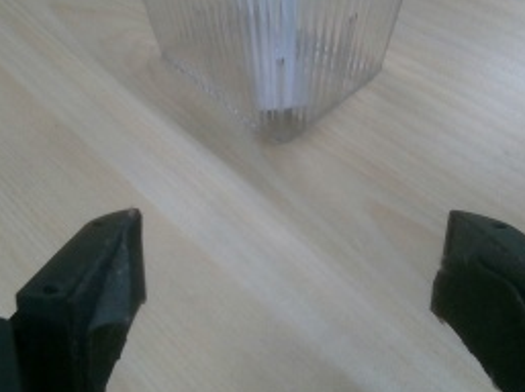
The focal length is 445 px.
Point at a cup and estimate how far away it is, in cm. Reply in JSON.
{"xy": [275, 32], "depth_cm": 15.7}
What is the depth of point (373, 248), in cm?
18.5
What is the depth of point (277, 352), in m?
0.166
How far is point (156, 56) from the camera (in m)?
0.251
